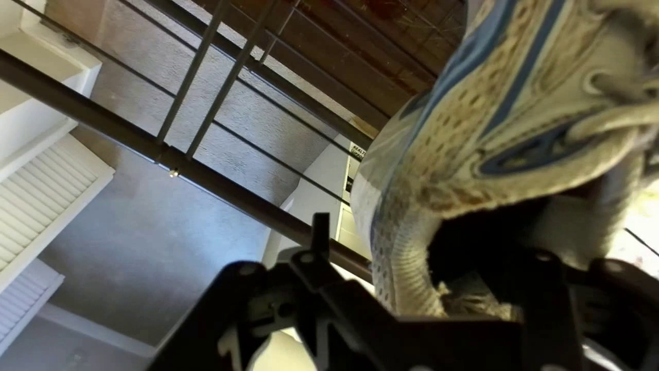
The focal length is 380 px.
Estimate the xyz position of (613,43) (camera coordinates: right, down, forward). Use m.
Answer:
(0.069, -0.035, 0.092)

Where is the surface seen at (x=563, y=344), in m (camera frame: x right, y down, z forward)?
(0.047, 0.032, 0.076)

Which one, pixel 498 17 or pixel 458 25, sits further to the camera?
pixel 458 25

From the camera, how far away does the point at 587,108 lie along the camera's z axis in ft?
0.296

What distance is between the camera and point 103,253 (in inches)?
68.42

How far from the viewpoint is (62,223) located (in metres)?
1.213

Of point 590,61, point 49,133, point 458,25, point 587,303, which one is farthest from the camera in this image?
point 49,133

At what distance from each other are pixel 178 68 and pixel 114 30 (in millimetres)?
221

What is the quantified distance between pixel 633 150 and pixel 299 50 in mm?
449

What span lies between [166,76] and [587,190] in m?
1.395

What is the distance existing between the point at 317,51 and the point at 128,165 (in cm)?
123.6

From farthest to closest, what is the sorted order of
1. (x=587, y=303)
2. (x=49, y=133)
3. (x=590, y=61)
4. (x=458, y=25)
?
(x=49, y=133) → (x=458, y=25) → (x=587, y=303) → (x=590, y=61)

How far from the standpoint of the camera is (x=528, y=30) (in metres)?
0.097

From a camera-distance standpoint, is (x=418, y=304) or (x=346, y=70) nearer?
(x=418, y=304)

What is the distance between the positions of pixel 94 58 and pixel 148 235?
743 millimetres

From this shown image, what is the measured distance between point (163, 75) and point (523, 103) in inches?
54.78

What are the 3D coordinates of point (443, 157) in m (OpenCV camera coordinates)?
(0.032, -0.009, 0.107)

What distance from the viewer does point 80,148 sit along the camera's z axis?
1.396 m

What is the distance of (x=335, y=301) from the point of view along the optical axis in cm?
9.3

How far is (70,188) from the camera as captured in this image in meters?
1.284

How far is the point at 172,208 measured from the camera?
155.5 centimetres

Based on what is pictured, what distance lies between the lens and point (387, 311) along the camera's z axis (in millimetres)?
90

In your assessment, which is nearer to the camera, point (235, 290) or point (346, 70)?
point (235, 290)
